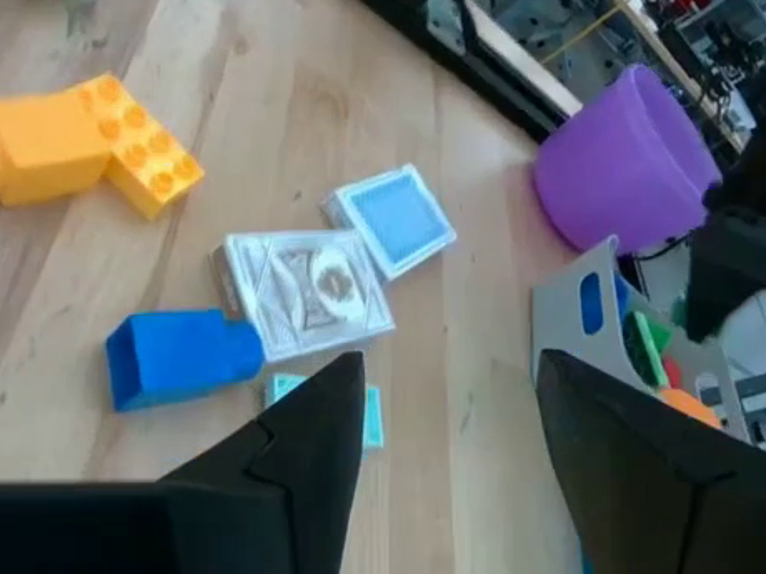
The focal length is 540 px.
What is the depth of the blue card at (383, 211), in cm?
35.3
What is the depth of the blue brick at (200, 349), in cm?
21.4
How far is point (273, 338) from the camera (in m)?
0.26
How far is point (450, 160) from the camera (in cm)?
47.3
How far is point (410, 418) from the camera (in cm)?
31.9
